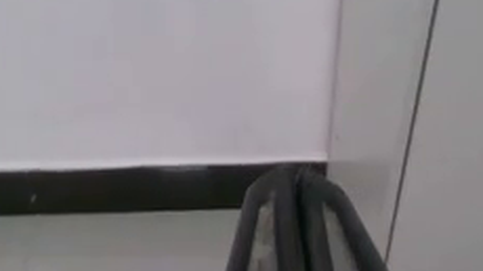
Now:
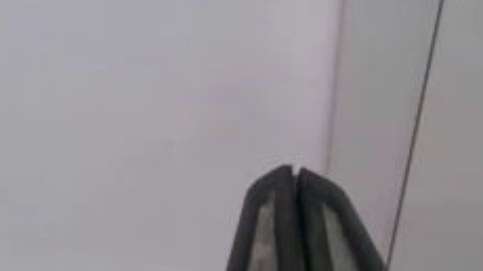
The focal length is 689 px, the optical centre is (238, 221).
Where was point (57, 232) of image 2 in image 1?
[19, 95]
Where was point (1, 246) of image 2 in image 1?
out of view
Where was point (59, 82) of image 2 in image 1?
out of view
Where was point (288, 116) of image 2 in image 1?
out of view
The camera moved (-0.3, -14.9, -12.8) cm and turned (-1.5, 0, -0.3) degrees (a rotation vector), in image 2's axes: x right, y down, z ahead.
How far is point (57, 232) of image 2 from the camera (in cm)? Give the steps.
Same point in image 1: (19, 95)
Lens distortion: small
Corrected for the turn = (19, 95) rotated by (1.5, 0, 0.3) degrees = (19, 75)
Parallax in y = 75 − 232 = -157 px
Pixels from centre = 75 − 221 = -146 px
Depth = (focal length × move down − pixels from centre × move ahead) / parallax = (689 × (-14.9) − (-146) × (-12.8)) / (-157) = (-10266.1 − 1868.8) / (-157) = -12134.9 / (-157) = 77.3 cm
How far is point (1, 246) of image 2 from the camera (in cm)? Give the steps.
Same point in image 1: out of view, so can't triangulate
Depth ≈ 78.3 cm
